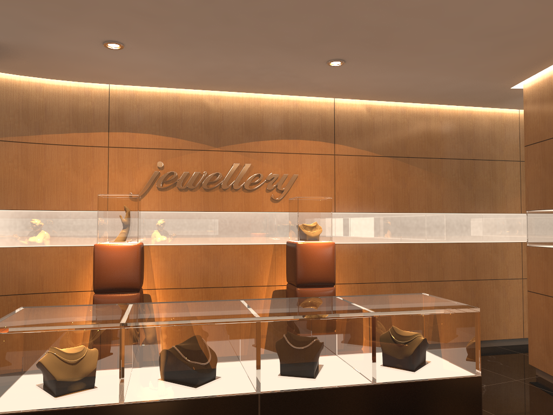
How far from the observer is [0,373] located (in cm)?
212

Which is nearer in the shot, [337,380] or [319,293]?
[337,380]

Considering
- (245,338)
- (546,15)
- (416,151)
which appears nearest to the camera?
(245,338)

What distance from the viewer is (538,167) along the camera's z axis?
17.3 ft

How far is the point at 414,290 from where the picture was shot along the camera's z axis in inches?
251

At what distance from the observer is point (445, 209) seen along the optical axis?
21.4 feet

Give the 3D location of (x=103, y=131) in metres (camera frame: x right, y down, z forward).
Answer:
(-2.02, -0.89, 5.58)

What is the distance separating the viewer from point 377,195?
6313 millimetres

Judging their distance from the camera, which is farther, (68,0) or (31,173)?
(31,173)

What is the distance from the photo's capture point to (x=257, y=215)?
5956 millimetres

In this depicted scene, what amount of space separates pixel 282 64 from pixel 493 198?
3.76 m

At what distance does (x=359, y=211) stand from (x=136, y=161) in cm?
286

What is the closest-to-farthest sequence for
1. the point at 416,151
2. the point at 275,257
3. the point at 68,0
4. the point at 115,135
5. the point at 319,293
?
the point at 68,0 → the point at 319,293 → the point at 115,135 → the point at 275,257 → the point at 416,151

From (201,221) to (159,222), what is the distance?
0.49m

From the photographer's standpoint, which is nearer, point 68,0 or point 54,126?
point 68,0

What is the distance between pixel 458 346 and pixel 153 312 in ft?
5.44

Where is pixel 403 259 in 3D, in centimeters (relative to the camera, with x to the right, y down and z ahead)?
(168, 69, 636)

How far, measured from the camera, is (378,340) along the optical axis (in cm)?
253

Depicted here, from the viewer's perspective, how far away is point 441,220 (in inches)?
256

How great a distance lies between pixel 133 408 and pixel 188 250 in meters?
3.56

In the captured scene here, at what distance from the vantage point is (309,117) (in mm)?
6148

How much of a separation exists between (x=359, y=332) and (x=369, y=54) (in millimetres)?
2978

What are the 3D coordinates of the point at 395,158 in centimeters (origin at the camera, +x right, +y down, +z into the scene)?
(158, -65, 639)
